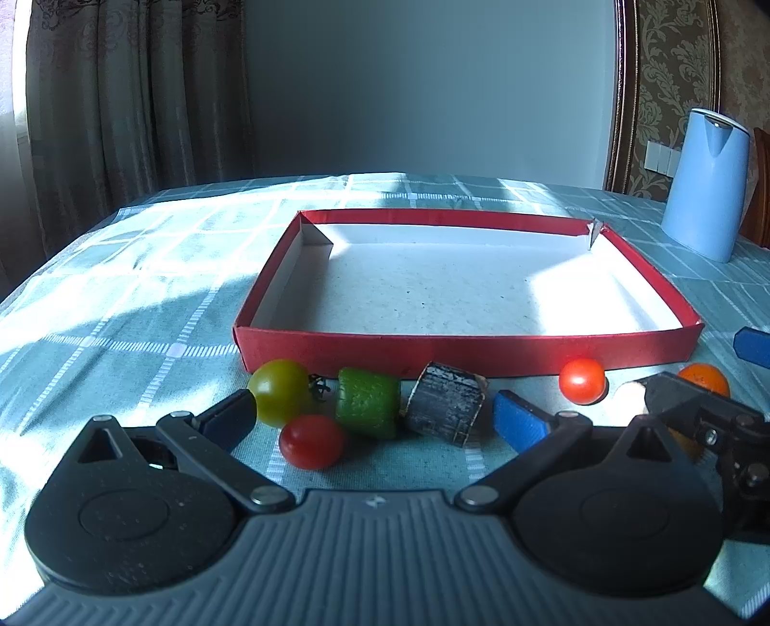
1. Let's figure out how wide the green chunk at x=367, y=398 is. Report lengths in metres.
Close to 0.027 metres.
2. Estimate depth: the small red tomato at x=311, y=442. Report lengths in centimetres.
Roughly 13.9 centimetres.
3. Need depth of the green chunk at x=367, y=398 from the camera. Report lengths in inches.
Close to 6.0 inches.
